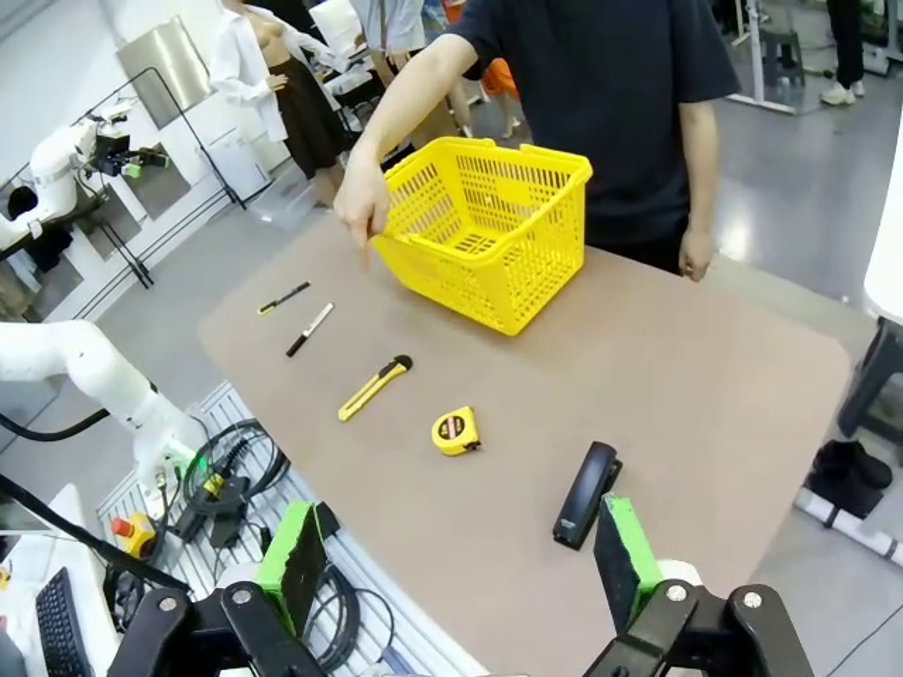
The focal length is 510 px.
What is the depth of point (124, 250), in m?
3.613
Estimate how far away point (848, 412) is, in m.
1.232
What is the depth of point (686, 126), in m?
0.771
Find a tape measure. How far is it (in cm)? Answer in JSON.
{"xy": [456, 436], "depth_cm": 65.9}
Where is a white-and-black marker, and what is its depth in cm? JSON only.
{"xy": [325, 313], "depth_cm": 97.3}
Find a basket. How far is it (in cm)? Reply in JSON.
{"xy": [502, 267], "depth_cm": 64.1}
